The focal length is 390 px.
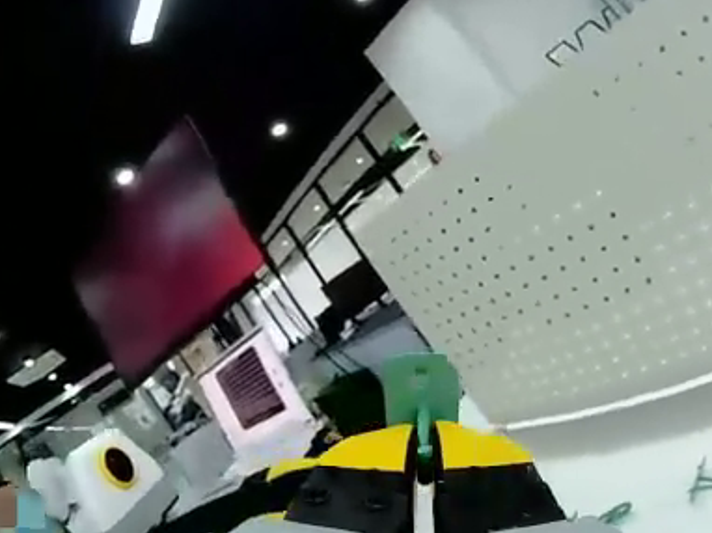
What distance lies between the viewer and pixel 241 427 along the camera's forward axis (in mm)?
885

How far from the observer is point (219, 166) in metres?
0.68

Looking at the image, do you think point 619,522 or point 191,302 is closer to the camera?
point 619,522

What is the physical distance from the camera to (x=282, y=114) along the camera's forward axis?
12.397ft

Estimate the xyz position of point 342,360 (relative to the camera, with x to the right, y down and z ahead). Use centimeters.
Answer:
(-11.2, 67.5, 278.5)

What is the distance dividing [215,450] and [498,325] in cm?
401.5

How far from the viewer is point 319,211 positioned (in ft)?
16.76

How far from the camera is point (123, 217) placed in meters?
0.76

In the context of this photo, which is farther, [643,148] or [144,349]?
[144,349]

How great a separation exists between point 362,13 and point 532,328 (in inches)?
128.86

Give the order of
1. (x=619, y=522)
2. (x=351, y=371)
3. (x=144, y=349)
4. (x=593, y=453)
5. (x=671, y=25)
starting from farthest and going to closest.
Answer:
(x=351, y=371) → (x=144, y=349) → (x=593, y=453) → (x=619, y=522) → (x=671, y=25)

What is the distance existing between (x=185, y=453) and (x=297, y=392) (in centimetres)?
364.0

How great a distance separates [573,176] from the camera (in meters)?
0.32

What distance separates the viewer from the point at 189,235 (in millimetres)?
709

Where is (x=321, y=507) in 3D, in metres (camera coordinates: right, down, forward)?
(-0.009, 0.047, 0.066)

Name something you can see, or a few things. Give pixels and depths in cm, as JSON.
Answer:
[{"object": "small green hook", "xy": [422, 386], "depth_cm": 12.6}, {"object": "plate", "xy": [679, 228], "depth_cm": 26.6}]

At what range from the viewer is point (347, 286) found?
309.4 centimetres

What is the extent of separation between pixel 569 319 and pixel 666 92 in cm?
26.3
